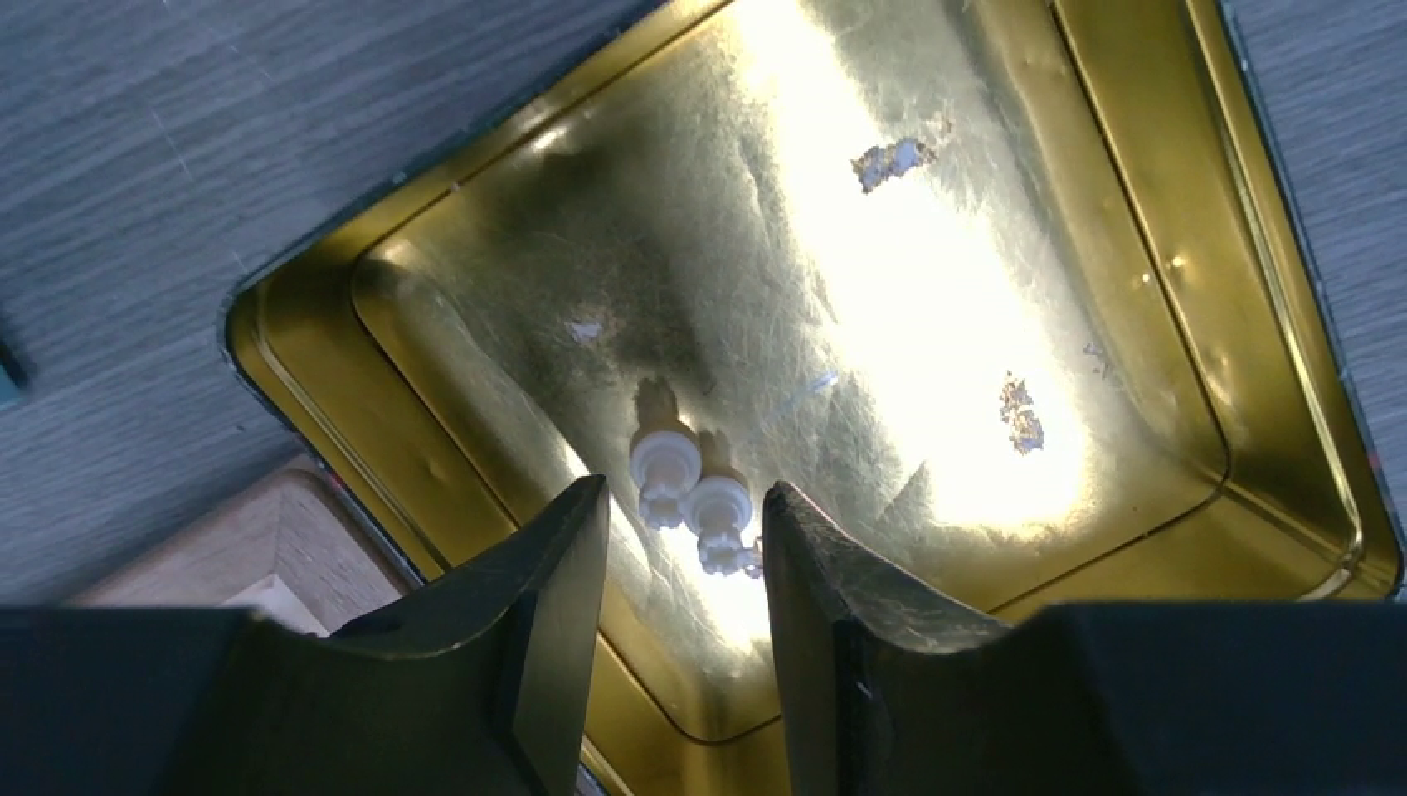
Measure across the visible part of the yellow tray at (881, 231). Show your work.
Actual size ≈ 17.0 cm
Edges: (370, 514), (1286, 214)
Size in pixels = √((1286 - 370)² + (514 - 214)²) = 964 px
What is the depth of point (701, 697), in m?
0.21
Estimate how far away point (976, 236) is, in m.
0.17
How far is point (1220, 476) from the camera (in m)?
0.19
